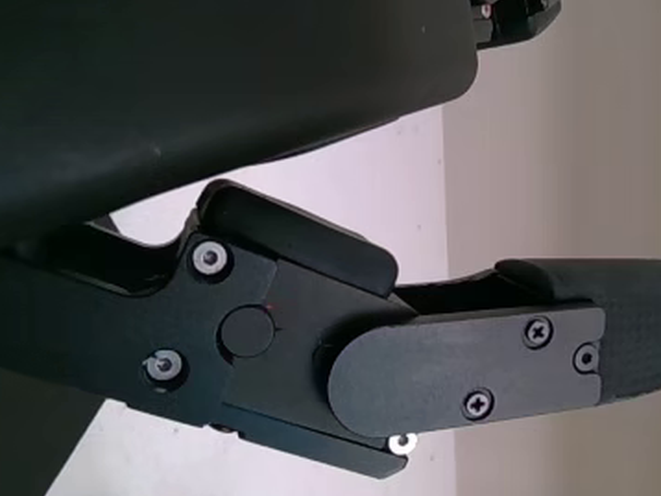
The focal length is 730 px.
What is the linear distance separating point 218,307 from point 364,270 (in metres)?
0.016

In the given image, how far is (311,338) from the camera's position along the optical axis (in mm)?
80

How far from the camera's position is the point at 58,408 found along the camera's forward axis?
18.0cm

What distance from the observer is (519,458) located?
57.1cm

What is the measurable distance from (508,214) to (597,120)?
0.091 metres

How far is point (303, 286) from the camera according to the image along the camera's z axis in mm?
79

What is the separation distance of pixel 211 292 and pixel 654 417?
528 mm

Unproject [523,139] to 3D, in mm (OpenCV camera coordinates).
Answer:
(136, -77, 498)

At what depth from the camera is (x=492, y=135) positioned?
50.5 cm

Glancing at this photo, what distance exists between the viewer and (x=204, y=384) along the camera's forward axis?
7.8 cm

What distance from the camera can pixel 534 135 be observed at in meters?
0.494

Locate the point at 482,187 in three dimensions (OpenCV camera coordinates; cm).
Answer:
(11.1, -4.4, 51.7)

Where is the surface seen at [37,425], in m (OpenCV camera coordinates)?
(-0.067, 0.041, 0.175)

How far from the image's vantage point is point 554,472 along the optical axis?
1.854ft

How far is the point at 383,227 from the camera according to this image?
0.436m
